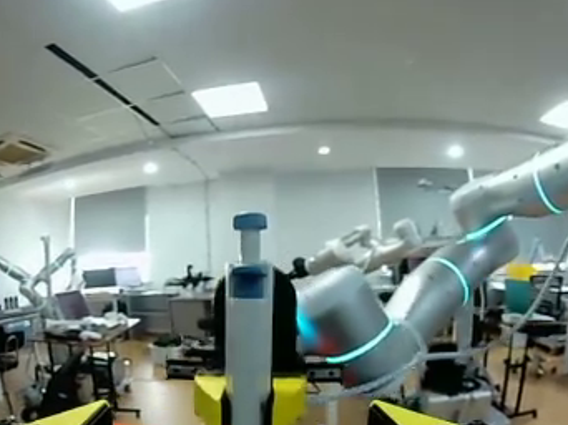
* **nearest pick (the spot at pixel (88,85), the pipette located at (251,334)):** pipette located at (251,334)
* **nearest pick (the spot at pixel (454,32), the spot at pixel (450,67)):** spot at pixel (454,32)
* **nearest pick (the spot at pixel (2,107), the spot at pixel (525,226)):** spot at pixel (2,107)
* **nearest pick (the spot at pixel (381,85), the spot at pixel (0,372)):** spot at pixel (0,372)
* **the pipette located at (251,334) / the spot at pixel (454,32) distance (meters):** 2.64
